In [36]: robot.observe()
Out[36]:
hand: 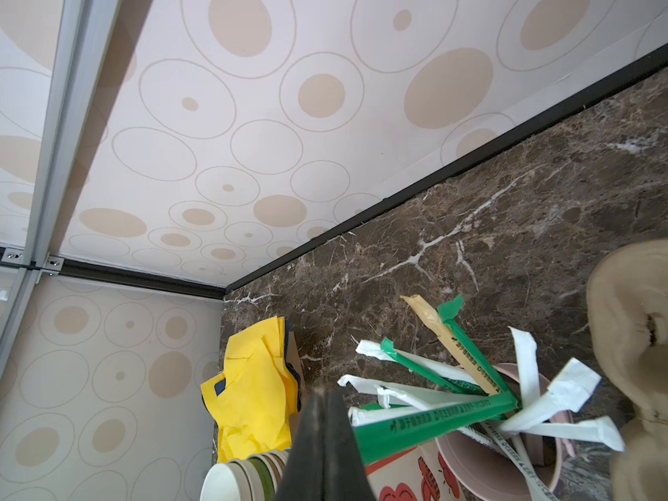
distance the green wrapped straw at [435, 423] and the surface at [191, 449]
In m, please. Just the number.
0.803

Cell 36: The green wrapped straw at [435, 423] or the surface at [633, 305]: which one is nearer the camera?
green wrapped straw at [435, 423]

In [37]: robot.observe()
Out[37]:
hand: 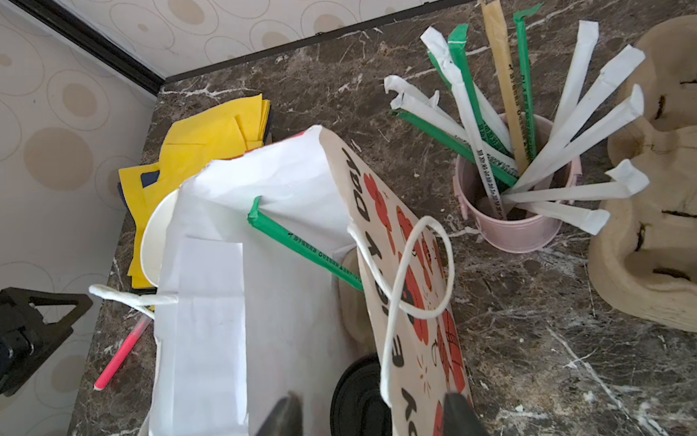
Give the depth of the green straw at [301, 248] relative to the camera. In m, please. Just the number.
0.311

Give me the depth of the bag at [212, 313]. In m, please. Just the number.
0.241

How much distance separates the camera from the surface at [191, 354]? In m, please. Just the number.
0.225

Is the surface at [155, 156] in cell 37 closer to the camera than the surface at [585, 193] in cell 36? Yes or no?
No

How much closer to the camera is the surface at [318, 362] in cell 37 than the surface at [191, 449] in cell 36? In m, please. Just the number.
0.367

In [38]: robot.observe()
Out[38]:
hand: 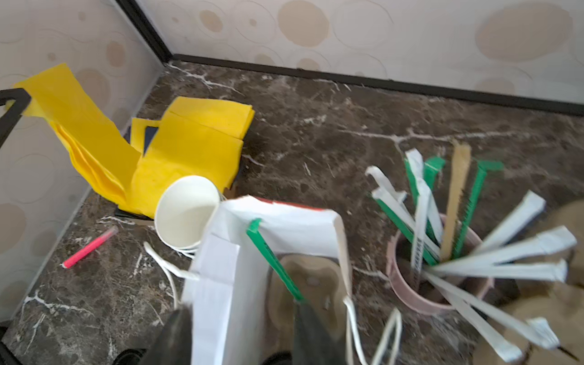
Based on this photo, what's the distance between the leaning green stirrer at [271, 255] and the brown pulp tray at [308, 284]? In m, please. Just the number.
0.133

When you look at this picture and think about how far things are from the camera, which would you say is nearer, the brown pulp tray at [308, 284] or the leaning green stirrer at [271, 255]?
leaning green stirrer

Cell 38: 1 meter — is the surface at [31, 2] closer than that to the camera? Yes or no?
Yes

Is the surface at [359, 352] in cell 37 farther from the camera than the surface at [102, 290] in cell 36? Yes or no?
No

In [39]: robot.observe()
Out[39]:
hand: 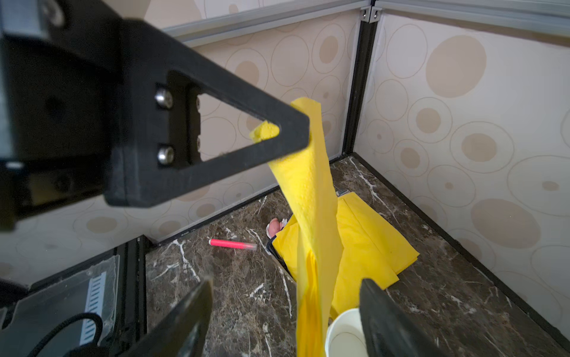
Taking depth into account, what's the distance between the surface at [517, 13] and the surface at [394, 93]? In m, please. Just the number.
0.253

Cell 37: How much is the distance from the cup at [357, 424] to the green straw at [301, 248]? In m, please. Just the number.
0.135

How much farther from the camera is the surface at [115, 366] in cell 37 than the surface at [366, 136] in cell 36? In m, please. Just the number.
0.186

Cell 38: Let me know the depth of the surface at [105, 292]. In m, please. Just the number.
0.557

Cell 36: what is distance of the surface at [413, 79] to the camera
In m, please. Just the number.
0.338

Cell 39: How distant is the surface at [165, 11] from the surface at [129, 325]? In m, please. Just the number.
0.579

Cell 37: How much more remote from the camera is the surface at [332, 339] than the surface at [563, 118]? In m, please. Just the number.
0.106

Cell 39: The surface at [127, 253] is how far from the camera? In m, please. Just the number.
0.549

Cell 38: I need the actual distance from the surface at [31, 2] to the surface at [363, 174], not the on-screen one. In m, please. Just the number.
0.701

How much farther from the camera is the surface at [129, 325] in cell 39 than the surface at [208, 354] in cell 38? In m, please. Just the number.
0.158

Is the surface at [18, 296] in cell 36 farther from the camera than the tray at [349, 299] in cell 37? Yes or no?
Yes

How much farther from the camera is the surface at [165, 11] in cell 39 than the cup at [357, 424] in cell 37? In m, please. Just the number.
0.045

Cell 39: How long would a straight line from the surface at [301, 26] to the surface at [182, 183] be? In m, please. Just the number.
0.486

